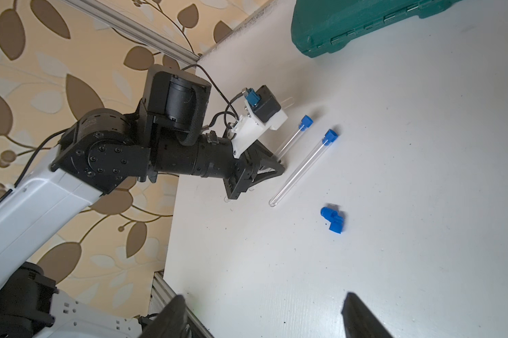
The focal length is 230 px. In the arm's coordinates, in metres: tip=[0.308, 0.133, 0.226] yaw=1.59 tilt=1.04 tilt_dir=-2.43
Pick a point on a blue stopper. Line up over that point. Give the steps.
Blue stopper: at (329, 137)
Going straight down, the gripper lands at: (417, 270)
Error right in the image ≈ -0.082 m
Error up in the image ≈ 0.165 m
Image right, in the arm's axes = (cos(yaw), sin(yaw)) = (cos(1.59), sin(1.59)) = (-0.019, 1.000)
Image up, in the arm's axes = (-sin(yaw), cos(yaw)) = (-1.000, -0.019)
Move = error right * image right + error up * image up = -0.082 * (-0.019, 1.000) + 0.165 * (-1.000, -0.019) = (-0.163, -0.085) m
New position = tip + move = (0.308, 0.133) + (-0.163, -0.085) = (0.145, 0.048) m
Length of the move = sqrt((-0.163)^2 + (-0.085)^2) = 0.184 m
Lined up already (within 0.02 m)? 0.184 >= 0.02, so no
